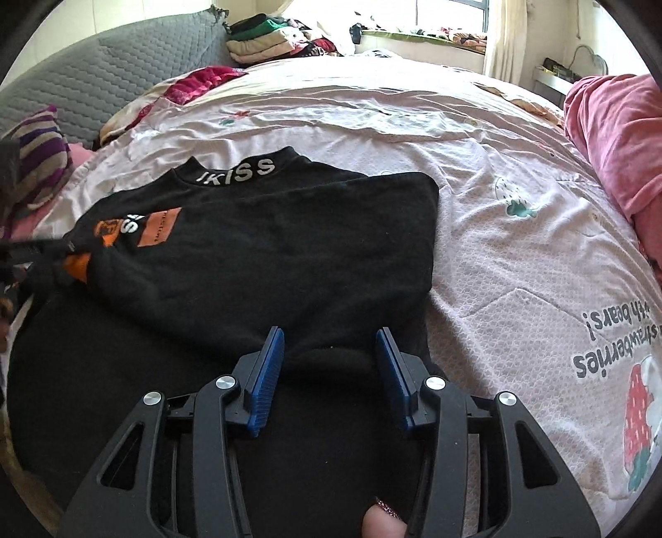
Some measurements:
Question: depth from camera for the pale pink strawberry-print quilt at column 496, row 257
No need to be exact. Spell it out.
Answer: one hundred fifty-nine millimetres

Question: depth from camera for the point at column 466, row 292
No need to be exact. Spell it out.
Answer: one hundred forty-two millimetres

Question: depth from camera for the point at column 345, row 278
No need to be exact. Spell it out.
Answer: one hundred forty-four millimetres

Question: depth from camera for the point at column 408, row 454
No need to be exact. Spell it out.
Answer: eighty-seven millimetres

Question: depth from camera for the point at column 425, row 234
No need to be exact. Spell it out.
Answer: one hundred fifty-four millimetres

